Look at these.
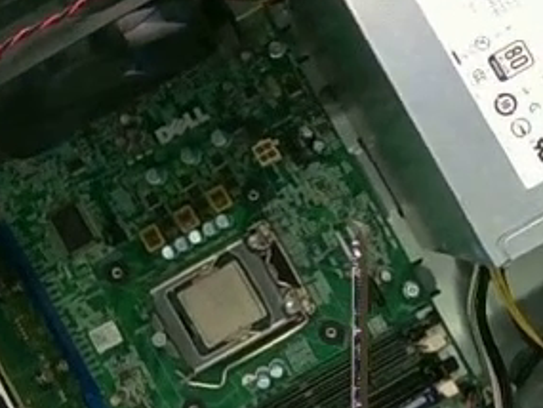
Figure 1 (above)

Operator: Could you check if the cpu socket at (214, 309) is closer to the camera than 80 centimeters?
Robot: yes
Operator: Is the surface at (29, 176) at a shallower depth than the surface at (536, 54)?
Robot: no
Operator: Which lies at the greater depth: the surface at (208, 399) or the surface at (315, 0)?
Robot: the surface at (208, 399)
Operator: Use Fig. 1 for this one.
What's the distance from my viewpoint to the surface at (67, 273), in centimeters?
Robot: 36.6 centimeters
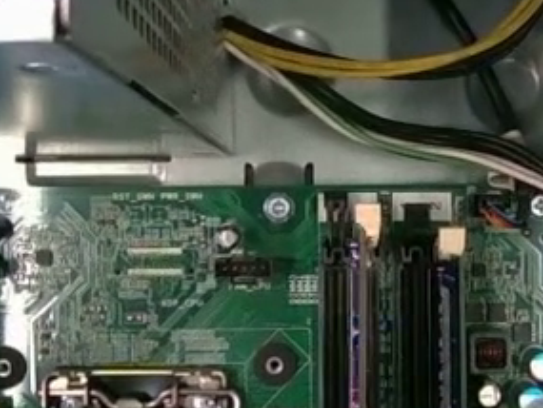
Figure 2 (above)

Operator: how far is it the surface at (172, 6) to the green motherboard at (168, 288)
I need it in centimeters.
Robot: 10.3 centimeters
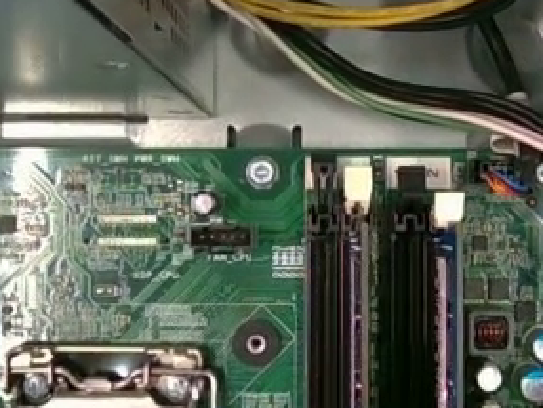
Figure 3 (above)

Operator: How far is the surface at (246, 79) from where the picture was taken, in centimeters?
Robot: 20.1 centimeters
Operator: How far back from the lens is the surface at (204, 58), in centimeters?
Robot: 18.2 centimeters
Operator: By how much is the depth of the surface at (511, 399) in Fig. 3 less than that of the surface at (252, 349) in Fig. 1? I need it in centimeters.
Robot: 17.4 centimeters
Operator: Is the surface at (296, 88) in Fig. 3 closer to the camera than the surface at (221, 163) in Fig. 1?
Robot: yes
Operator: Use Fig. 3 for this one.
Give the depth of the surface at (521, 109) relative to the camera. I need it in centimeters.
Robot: 18.4 centimeters
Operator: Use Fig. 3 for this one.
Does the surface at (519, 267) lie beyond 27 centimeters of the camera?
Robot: no
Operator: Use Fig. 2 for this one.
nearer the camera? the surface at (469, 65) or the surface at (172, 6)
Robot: the surface at (172, 6)
